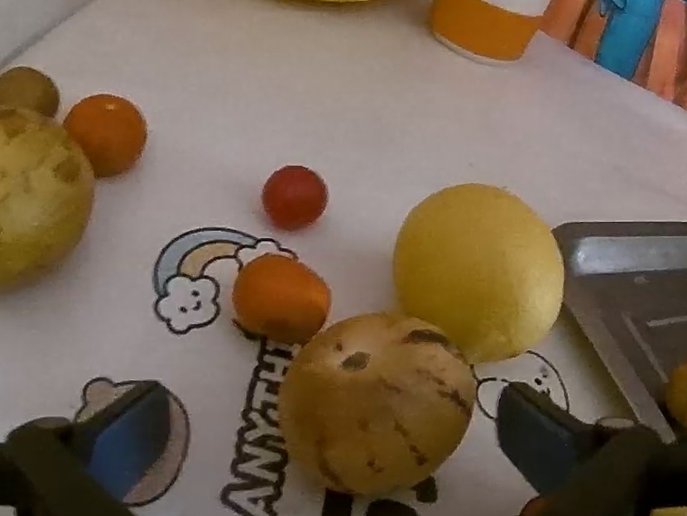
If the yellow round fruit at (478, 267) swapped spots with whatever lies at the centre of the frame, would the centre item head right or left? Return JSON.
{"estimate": "right"}
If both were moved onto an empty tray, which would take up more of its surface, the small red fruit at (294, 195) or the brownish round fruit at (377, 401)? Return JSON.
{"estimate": "the brownish round fruit"}
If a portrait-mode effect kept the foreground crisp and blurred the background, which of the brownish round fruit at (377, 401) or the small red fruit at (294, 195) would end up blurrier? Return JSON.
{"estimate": "the small red fruit"}
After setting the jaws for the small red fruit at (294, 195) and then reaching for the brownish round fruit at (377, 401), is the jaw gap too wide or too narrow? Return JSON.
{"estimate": "too narrow"}
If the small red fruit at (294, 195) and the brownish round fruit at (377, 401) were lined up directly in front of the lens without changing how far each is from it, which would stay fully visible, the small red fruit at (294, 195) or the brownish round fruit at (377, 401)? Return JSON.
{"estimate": "the brownish round fruit"}
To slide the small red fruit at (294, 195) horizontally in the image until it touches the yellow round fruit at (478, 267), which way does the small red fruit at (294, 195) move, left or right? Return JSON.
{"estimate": "right"}
